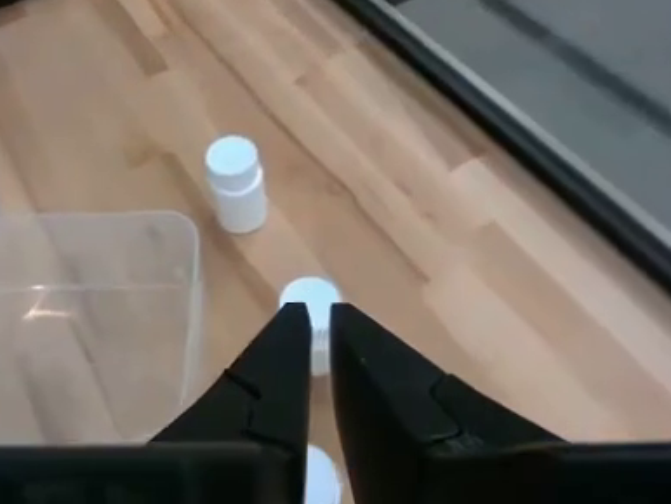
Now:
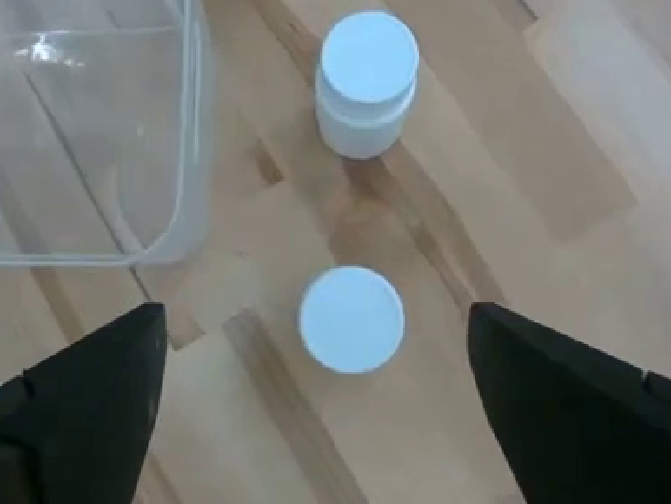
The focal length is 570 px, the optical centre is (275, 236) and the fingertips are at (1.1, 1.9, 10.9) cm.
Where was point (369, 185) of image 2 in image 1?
[318, 396]
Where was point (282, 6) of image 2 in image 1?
[255, 272]
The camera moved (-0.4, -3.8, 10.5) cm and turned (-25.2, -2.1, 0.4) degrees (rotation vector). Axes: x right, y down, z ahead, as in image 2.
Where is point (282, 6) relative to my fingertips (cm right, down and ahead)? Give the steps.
In image 1: (255, 272)
Lens distortion: small
Without the rotation = (255, 272) rotated by (25.2, 2.1, -0.4) degrees = (275, 11)
Parallax in x = 275 - 282 = -7 px, too small to triangulate
Depth by eye ≈ 29.8 cm
Right of the camera ≈ 0.4 cm
Down from the camera ≈ -12.2 cm
From the fingertips = (right, down, depth) - fingertips = (0.4, -12.2, 29.8) - (1.1, 1.9, 10.9) = (-0.7, -14.1, 18.9) cm
Between the fingers? no
